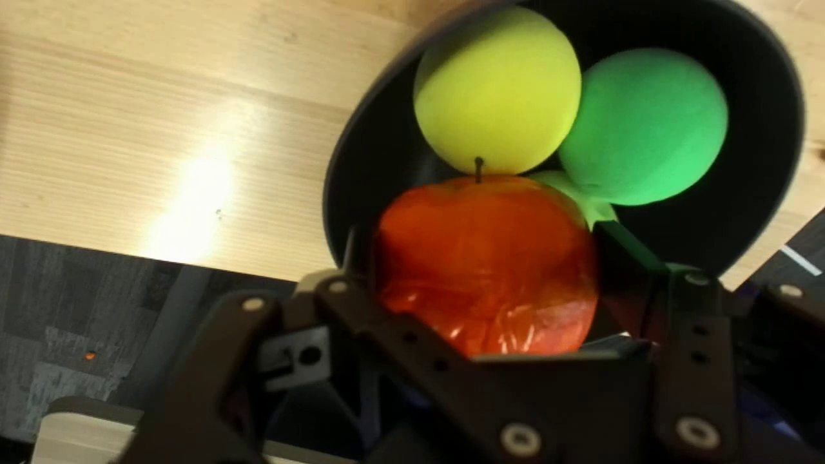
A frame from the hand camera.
A cursor meant for the toy apple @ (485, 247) was placed on the green round toy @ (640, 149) by mistake. Which direction, as seen in this photo, corrects it: right or left? left
Listing them left to right as the camera sees them, which should I name first, the green round toy or the yellow ball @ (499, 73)? the yellow ball
Would the green round toy have a smaller row number than the yellow ball in an image array where row 0 is the top? no
